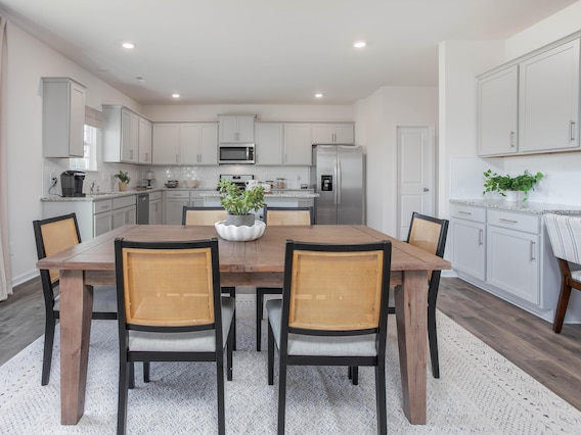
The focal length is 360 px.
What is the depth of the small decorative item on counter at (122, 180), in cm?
602.7
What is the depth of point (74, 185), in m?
4.176
